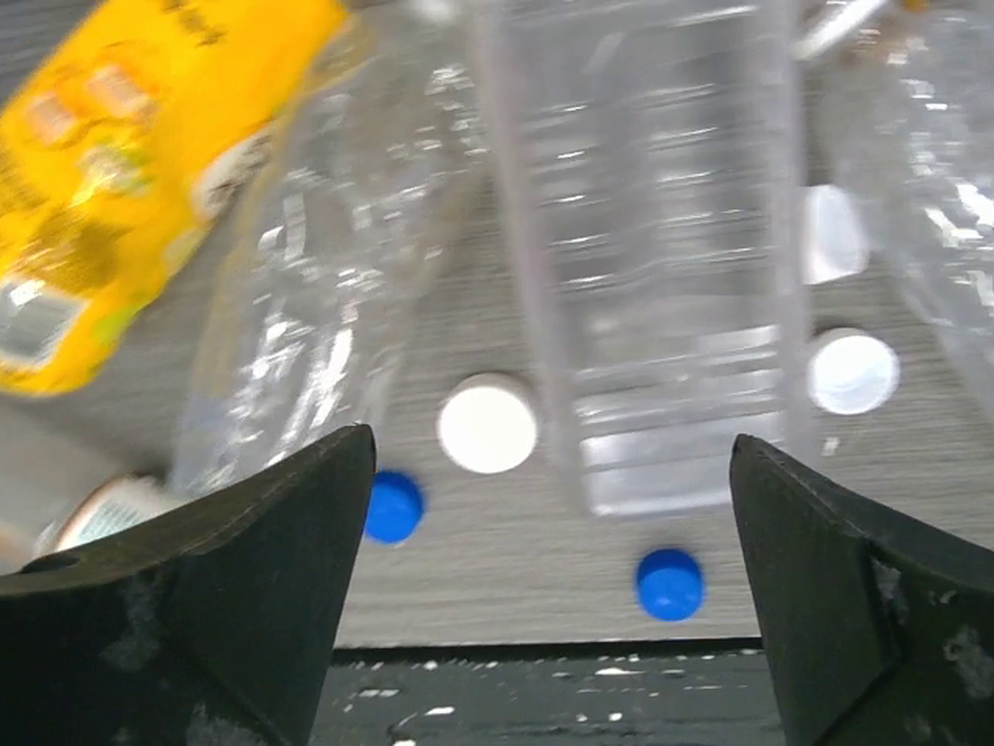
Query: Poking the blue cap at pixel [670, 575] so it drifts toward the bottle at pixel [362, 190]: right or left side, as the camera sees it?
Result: right
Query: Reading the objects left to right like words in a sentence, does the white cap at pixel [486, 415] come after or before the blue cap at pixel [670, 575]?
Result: before
